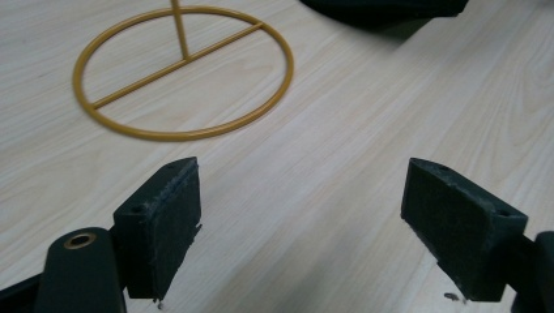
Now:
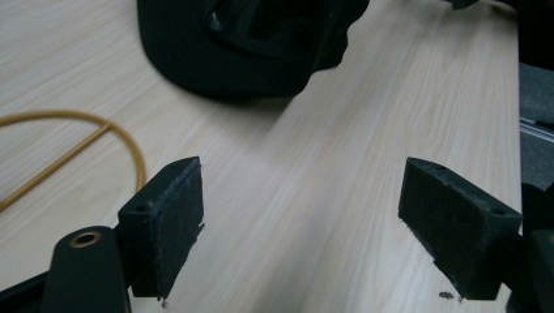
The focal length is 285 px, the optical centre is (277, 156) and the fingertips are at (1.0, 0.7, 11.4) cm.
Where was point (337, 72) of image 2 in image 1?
[459, 18]
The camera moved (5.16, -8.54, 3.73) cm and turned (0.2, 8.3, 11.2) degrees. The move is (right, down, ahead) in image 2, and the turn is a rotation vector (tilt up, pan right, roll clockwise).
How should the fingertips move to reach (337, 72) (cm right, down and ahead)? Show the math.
Same point in image 1: (459, 18)
Lens distortion: small
Corrected for the turn = (459, 18) rotated by (-0.2, -8.3, -11.2) degrees = (378, 2)
Shift in y = 2 − 72 = -70 px
Pixels from centre = 2 − 156 = -154 px
Depth = (focal length × move down − pixels from centre × move ahead) ÷ shift = (285 × (-8.54) − (-154) × 3.73) ÷ (-70) = (-2433.9 − (-574.42)) ÷ (-70) = -1859.48 ÷ (-70) = 26.6 cm
Right of the camera = (x − centre x) × depth ÷ focal length = (337 − 277) × 26.6 ÷ 285 = 5.6 cm
Down from the camera = (y − centre y) × depth ÷ focal length = (72 − 156) × 26.6 ÷ 285 = -7.8 cm
Offset = (right, down, depth) − fingertips = (5.6, -7.8, 26.6) − (1.0, 0.7, 11.4) = (4.6, -8.5, 15.2) cm
If I closed now, would that point be between the fingertips? no
